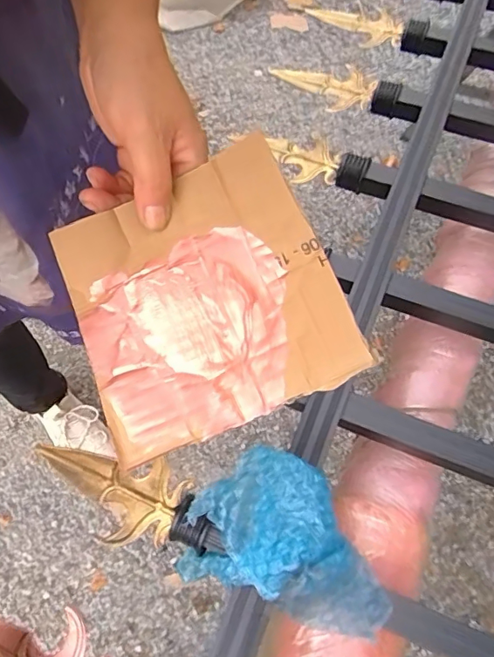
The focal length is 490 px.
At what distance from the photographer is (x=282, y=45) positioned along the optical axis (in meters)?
1.510

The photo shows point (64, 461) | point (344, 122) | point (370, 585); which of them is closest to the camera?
point (370, 585)

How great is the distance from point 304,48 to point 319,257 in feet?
4.865

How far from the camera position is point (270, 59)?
149.3 cm

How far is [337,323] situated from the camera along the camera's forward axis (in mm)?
276

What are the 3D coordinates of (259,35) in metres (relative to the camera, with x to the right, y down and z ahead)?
(0.039, -0.912, 1.516)

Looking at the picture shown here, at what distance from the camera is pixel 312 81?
2.051 feet

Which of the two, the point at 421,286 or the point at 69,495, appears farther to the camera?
the point at 69,495

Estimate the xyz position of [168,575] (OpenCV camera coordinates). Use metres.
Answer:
(-0.145, 0.458, 0.904)

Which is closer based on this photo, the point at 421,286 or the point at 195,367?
the point at 195,367

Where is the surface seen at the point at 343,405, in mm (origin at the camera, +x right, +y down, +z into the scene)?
(82, 66, 415)

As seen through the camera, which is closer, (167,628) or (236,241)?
(236,241)

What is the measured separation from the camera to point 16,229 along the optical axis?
387mm

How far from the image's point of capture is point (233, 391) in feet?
0.937

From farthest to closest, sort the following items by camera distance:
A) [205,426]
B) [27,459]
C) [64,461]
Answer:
[27,459]
[64,461]
[205,426]

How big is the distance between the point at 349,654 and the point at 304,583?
0.077 meters

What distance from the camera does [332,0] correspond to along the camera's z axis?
1.572m

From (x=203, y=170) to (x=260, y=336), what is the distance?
4.29 inches

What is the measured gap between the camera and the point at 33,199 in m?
0.387

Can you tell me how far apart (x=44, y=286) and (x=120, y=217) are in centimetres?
18.5

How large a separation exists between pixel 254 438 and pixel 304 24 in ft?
4.242

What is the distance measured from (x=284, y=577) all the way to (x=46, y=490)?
764 mm

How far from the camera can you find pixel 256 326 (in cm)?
29.3
